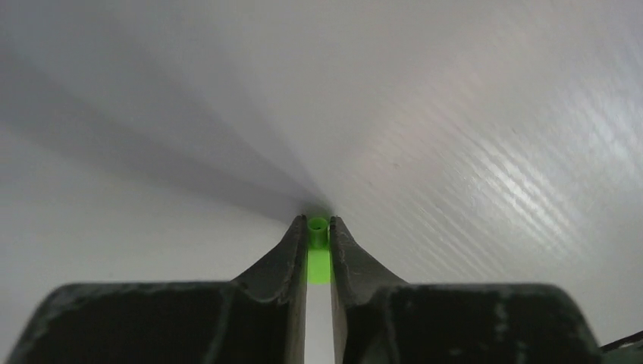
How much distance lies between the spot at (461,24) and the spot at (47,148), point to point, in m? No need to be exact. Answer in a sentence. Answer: The direct distance between the spot at (461,24) and the spot at (47,148) works out to 0.16 m.
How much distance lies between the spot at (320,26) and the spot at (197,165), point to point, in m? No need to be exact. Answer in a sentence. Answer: The direct distance between the spot at (320,26) and the spot at (197,165) works out to 0.07 m.
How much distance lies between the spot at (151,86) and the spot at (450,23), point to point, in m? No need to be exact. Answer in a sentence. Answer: The direct distance between the spot at (151,86) and the spot at (450,23) works out to 0.10 m.
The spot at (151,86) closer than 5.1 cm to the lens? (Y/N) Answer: N
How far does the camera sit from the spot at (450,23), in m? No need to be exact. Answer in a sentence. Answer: The spot at (450,23) lies at roughly 0.10 m from the camera.
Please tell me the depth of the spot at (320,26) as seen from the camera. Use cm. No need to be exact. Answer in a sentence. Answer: The distance between the lens and the spot at (320,26) is 10 cm.
